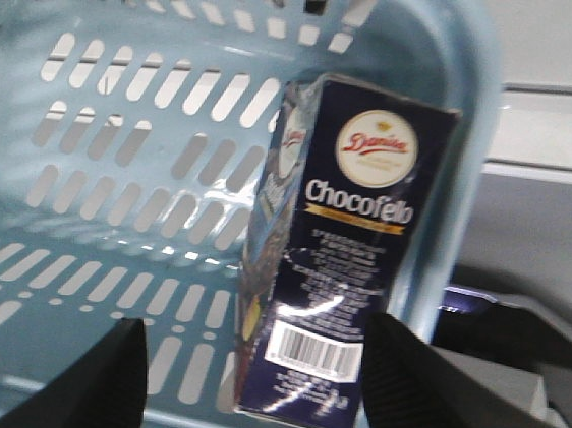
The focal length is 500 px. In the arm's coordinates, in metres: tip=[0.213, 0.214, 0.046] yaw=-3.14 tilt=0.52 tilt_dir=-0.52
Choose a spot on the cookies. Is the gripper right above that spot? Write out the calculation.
Cookies: pixel (343, 255)
Spot straight below the gripper: (329, 294)
Offset right in the picture: about 0.004 m
Offset up in the picture: about 0.014 m
Picture right, in the arm's axes = (cos(yaw), sin(yaw)) = (cos(-3.14), sin(-3.14)) = (-1.000, -0.002)
Picture up, in the arm's axes = (-sin(yaw), cos(yaw)) = (0.002, -1.000)
Move = offset right * picture right + offset up * picture up = 0.004 * (-1.000, -0.002) + 0.014 * (0.002, -1.000) = (-0.004, -0.014) m
Goal = tip + move = (0.213, 0.214) + (-0.004, -0.014) = (0.209, 0.200) m
Distance to move = sqrt((-0.004)^2 + (-0.014)^2) = 0.015 m
Lined up (within 0.02 m)? 0.015 < 0.02, so yes
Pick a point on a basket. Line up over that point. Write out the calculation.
Basket: pixel (472, 122)
Spot straight below the gripper: (329, 294)
Offset right in the picture: about 0.041 m
Offset up in the picture: about 0.059 m
Picture right, in the arm's axes = (cos(yaw), sin(yaw)) = (cos(-3.14), sin(-3.14)) = (-1.000, -0.002)
Picture up, in the arm's axes = (-sin(yaw), cos(yaw)) = (0.002, -1.000)
Move = offset right * picture right + offset up * picture up = 0.041 * (-1.000, -0.002) + 0.059 * (0.002, -1.000) = (-0.041, -0.059) m
Goal = tip + move = (0.213, 0.214) + (-0.041, -0.059) = (0.172, 0.155) m
Distance to move = sqrt((-0.041)^2 + (-0.059)^2) = 0.072 m
Lined up before moving (within 0.02 m)? 0.072 >= 0.02, so no
